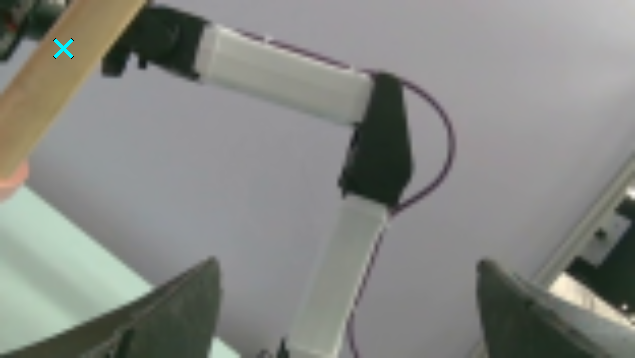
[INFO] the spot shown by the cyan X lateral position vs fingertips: left: 163 millimeters
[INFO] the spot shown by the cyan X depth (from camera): 276 millimeters
